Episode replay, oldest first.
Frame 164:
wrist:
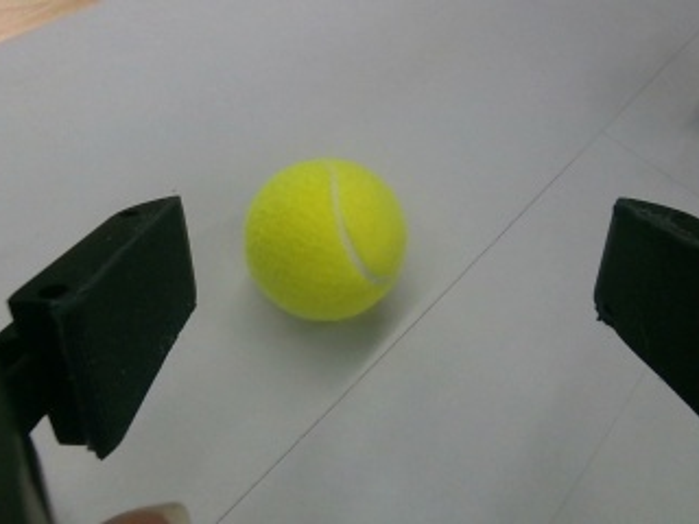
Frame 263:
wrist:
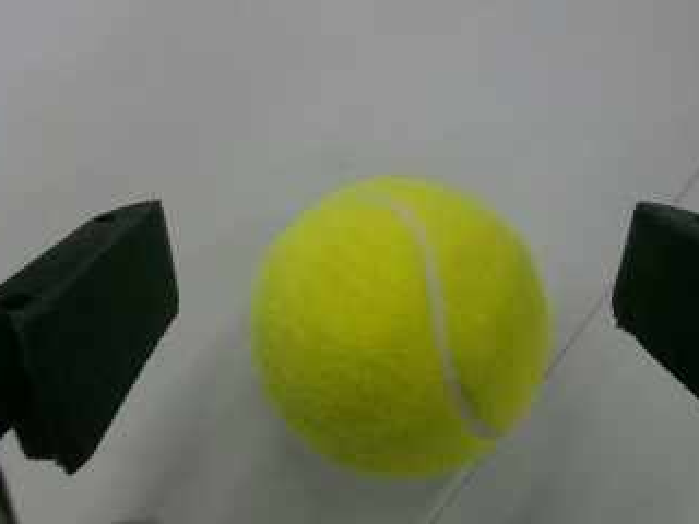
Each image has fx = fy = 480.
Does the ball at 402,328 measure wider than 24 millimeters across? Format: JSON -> {"value": true}
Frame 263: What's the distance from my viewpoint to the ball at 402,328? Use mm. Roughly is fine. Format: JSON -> {"value_mm": 81}
